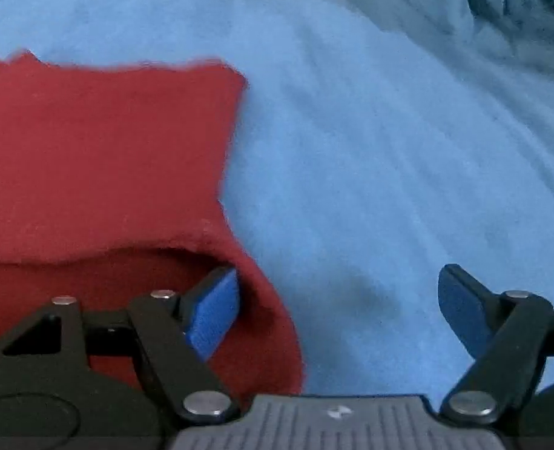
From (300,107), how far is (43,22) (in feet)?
1.015

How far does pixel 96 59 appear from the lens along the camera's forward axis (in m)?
0.318

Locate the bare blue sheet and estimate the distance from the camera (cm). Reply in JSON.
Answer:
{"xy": [453, 168], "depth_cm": 23.7}

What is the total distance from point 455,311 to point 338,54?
0.912ft

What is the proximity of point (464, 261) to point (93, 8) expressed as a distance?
44.6 centimetres

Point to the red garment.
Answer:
[29,168]

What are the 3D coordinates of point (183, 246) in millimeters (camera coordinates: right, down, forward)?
(-35, 8, 167)

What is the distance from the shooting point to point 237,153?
23.1 cm

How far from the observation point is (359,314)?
0.160 m

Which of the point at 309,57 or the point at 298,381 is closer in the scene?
the point at 298,381

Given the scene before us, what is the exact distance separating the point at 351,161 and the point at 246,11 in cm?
26.7

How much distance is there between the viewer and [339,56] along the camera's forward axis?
337 mm

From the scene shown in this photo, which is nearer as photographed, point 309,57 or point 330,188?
point 330,188

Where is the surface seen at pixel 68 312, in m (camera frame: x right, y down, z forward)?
(-0.046, 0.020, 0.090)

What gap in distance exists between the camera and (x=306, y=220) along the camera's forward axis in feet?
0.648

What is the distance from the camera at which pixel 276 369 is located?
0.135 metres

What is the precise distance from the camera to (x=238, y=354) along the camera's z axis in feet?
0.459

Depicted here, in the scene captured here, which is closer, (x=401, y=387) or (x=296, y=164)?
(x=401, y=387)

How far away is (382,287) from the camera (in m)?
0.171
